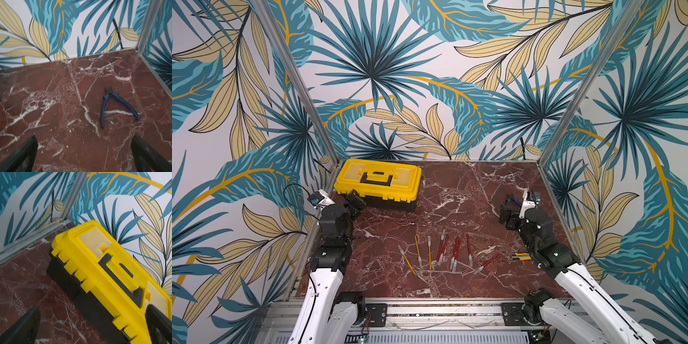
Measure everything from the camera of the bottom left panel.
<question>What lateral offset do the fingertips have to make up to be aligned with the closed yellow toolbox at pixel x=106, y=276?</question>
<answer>right: 2.9 cm</answer>
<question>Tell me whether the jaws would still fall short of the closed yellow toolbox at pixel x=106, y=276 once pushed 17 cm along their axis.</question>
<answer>nope</answer>
